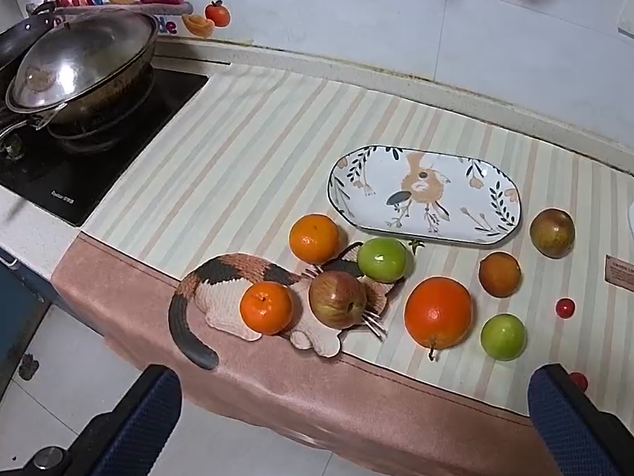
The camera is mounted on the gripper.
- If someone looked at this image through the back of the sheet, on which side of the brown fruit seen at 551,231 would they see the red apple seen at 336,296, right or left?
- Right.
- Suppose a light puff of air blows the brown fruit seen at 551,231 slightly toward the camera's left. Do the brown fruit seen at 551,231 and the red apple end up closer together or further apart?
- Closer together.
- Is it false that the oval patterned plate seen at 390,190 is bigger than the red apple in real life?
- No.
- Someone mistakenly called the smaller of these two the bigger one. Which did they call bigger, the oval patterned plate seen at 390,190 or the red apple?
- The red apple.
